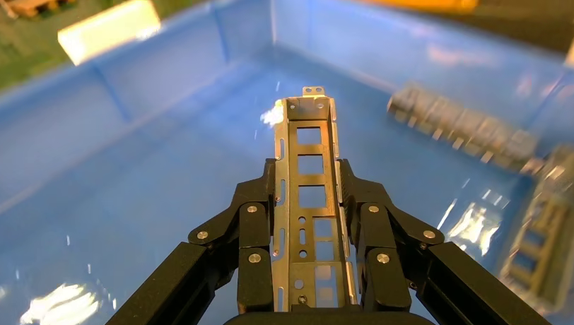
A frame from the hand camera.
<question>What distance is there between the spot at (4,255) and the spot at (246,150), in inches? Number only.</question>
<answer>7.4</answer>
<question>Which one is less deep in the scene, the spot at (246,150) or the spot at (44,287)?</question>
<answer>spot at (44,287)</answer>
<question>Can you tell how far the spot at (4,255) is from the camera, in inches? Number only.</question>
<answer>8.4</answer>
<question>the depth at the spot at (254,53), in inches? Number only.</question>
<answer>14.4</answer>
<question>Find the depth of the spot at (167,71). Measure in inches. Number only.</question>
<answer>11.6</answer>
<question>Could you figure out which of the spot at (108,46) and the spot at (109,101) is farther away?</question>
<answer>spot at (108,46)</answer>
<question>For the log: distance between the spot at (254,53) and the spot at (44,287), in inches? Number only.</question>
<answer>11.6</answer>
